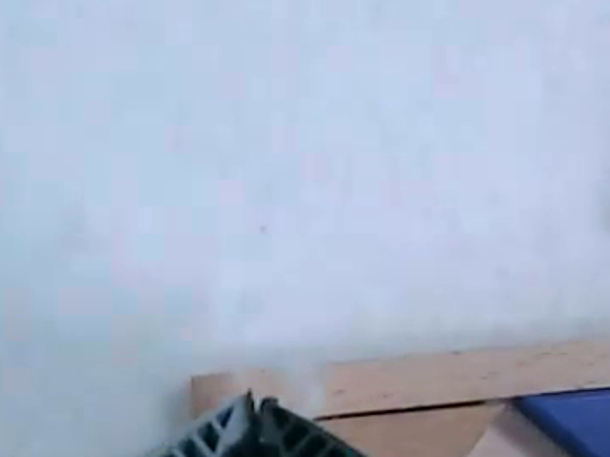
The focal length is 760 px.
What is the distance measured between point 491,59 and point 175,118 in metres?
0.070

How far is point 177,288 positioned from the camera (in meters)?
0.152

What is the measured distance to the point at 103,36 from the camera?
16.3cm

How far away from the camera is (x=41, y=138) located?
0.515ft

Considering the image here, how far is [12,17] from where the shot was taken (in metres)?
0.162

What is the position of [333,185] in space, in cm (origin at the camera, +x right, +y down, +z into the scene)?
(0.6, -0.9, 16.0)

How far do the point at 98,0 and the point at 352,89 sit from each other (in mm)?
57

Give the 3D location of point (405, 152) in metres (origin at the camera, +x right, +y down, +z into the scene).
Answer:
(0.021, -0.016, 0.164)

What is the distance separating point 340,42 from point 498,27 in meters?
0.036

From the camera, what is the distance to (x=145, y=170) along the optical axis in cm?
15.7

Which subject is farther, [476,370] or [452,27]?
[452,27]

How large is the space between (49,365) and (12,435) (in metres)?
0.015

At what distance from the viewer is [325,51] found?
0.549ft

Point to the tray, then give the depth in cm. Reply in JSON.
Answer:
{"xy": [434, 378], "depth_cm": 14.4}

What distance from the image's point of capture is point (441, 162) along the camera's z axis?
164mm

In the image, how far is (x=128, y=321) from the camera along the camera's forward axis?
150 mm

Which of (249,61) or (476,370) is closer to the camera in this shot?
(476,370)
